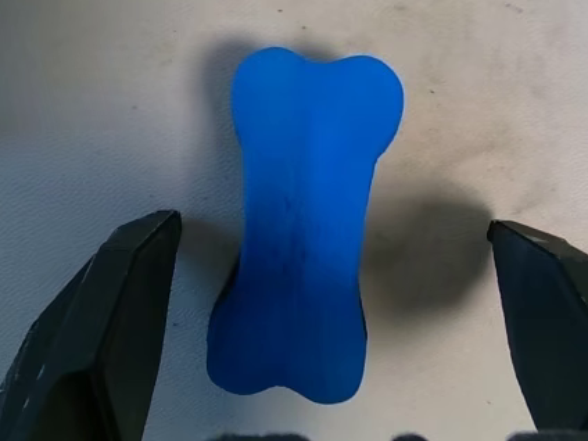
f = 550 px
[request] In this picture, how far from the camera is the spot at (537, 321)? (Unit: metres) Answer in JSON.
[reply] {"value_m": 0.102}
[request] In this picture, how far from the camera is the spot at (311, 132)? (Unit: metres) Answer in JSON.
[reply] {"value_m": 0.111}
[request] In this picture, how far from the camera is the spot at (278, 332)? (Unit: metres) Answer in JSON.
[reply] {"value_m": 0.119}
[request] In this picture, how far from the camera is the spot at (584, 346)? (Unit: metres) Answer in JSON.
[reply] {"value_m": 0.086}
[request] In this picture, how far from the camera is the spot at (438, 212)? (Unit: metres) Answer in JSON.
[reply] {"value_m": 0.130}
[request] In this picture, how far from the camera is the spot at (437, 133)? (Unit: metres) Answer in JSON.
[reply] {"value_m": 0.127}
